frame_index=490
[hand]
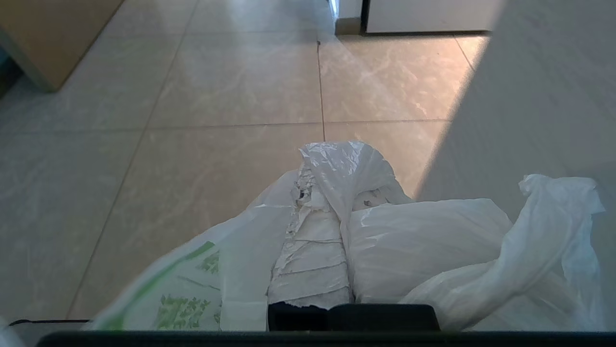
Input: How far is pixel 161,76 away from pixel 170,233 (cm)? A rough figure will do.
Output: The distance is about 72 centimeters.
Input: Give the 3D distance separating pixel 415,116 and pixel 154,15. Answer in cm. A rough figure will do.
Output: Best guess: 137 centimeters.
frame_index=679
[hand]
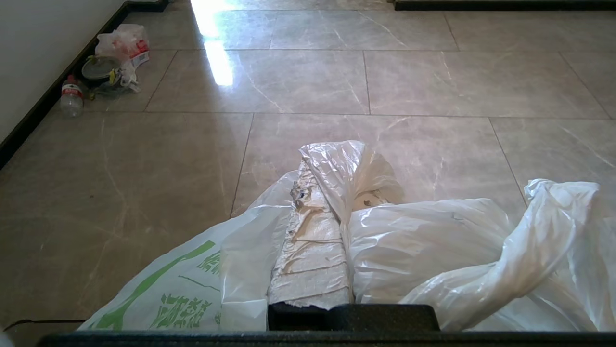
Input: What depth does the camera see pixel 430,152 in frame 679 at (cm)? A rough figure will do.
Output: Its depth is about 97 centimeters.
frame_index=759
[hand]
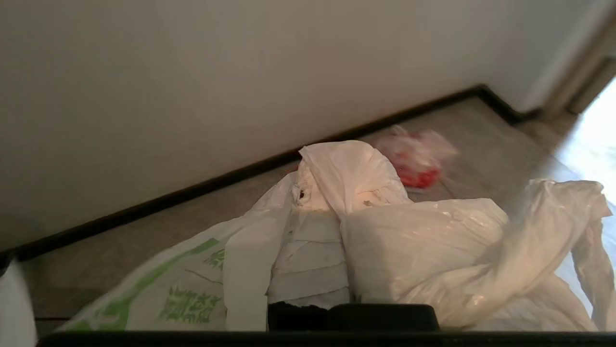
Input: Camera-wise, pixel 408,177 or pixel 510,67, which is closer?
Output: It's pixel 408,177.
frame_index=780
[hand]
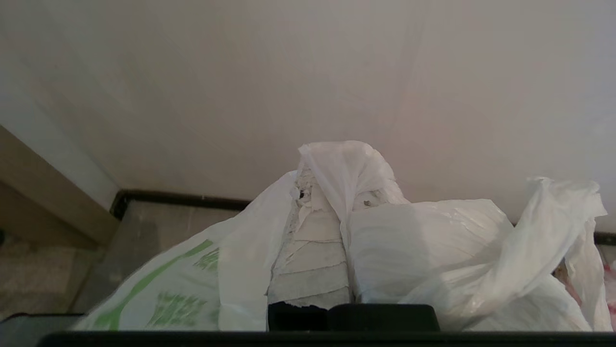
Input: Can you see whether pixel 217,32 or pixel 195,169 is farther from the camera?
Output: My answer is pixel 195,169.
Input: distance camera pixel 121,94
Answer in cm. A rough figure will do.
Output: Estimated at 52 centimeters.
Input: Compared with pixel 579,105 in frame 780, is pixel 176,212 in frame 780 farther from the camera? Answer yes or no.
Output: yes
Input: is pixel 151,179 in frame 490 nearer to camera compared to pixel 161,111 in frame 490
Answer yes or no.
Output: yes
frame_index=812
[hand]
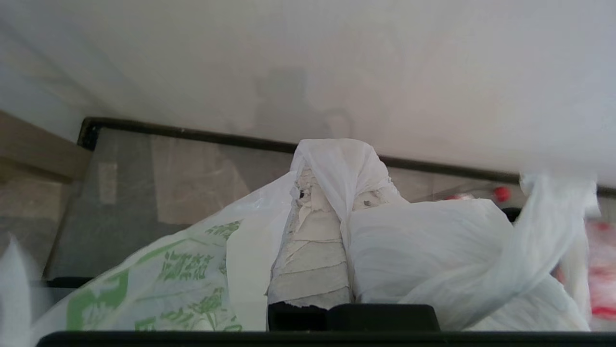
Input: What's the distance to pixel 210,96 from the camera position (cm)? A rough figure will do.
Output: I'd estimate 53 centimeters.
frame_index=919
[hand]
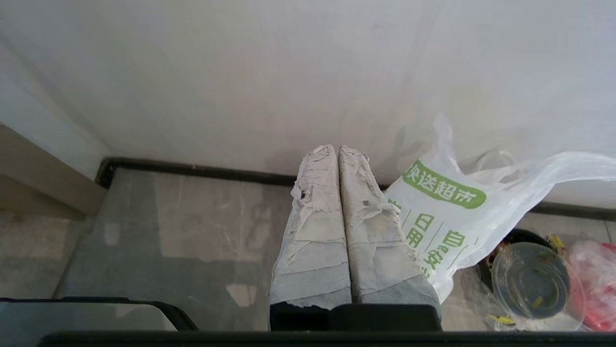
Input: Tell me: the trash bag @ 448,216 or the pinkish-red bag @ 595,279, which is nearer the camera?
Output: Looks like the trash bag.
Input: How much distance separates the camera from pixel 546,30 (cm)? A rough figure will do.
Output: Its depth is about 33 centimeters.
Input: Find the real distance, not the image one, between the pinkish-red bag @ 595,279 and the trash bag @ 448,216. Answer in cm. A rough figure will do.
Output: Around 52 centimeters.
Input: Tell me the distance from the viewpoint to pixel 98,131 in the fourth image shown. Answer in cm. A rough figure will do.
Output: It's 61 centimeters away.
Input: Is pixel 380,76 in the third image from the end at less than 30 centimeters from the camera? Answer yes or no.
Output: no
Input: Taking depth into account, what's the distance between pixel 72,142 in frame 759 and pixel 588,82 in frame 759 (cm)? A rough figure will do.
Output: Just about 144 centimeters.
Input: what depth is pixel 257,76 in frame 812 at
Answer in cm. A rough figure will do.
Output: Looks like 45 centimeters.
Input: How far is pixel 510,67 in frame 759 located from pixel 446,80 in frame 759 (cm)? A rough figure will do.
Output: My estimate is 22 centimeters.
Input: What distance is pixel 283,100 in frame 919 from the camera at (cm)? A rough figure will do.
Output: Depth: 49 centimeters.
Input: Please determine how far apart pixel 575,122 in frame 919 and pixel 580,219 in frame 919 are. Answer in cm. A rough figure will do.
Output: Roughly 39 centimeters.
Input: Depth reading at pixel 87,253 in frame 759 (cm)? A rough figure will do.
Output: Around 78 centimeters.
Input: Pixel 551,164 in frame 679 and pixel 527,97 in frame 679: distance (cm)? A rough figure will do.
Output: I get 32 centimeters.
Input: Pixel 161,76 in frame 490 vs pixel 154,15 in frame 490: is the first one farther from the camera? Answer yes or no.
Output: no
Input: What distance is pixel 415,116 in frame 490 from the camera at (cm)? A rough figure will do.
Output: The depth is 105 centimeters.
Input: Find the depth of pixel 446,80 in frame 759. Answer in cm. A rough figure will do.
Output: It's roughly 101 centimeters from the lens.
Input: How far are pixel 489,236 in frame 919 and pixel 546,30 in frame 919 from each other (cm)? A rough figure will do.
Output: Approximately 26 centimeters.
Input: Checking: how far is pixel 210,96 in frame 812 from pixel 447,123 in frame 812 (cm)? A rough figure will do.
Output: roughly 40 centimeters
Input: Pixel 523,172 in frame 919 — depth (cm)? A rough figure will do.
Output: 44 centimeters, roughly.
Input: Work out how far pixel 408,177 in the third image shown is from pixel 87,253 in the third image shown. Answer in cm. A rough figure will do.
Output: Roughly 85 centimeters.
